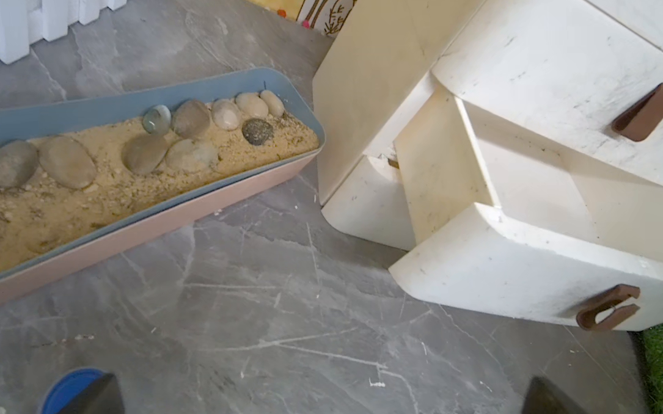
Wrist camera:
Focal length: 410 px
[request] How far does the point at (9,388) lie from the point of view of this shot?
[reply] ~8.0 inches
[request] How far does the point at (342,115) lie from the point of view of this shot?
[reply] ~14.1 inches
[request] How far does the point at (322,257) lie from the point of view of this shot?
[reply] ~13.3 inches
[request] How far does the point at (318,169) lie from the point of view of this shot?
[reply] ~15.1 inches
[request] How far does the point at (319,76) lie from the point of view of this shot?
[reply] ~17.2 inches
